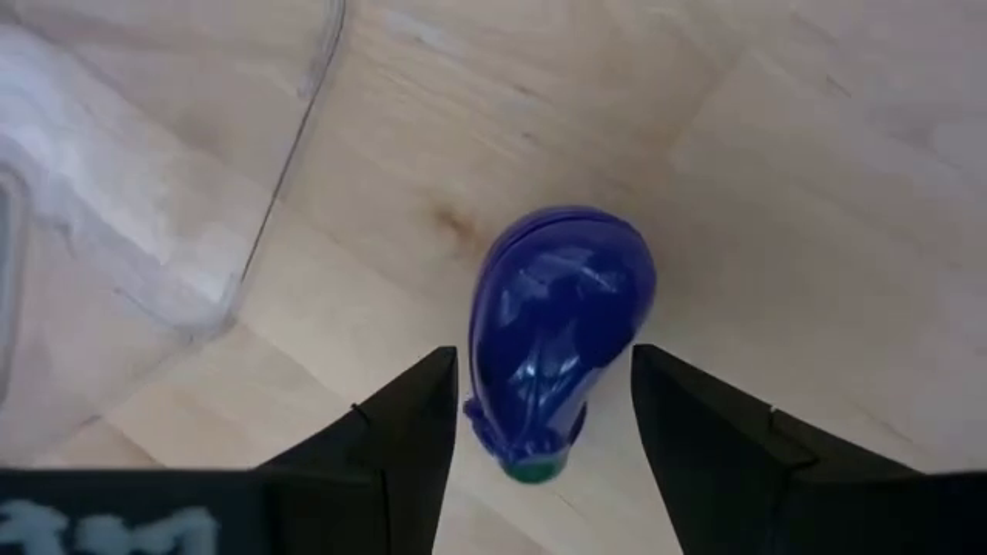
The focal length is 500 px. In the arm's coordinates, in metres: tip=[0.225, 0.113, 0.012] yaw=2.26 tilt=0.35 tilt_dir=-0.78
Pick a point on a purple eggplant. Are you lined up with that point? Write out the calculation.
Purple eggplant: at (559, 315)
Going straight down, the gripper lands at: (544, 365)
Error right in the picture ≈ 0.004 m
Error up in the picture ≈ 0.015 m
Picture right, in the arm's axes = (cos(yaw), sin(yaw)) = (cos(2.26), sin(2.26)) = (-0.636, 0.772)
Picture up, in the arm's axes = (-sin(yaw), cos(yaw)) = (-0.772, -0.636)
Move = error right * picture right + error up * picture up = 0.004 * (-0.636, 0.772) + 0.015 * (-0.772, -0.636) = (-0.014, -0.006) m
New position = tip + move = (0.225, 0.113) + (-0.014, -0.006) = (0.211, 0.107) m
Distance to move = sqrt((-0.014)^2 + (-0.006)^2) = 0.015 m
Lined up (within 0.02 m)? 0.015 < 0.02, so yes
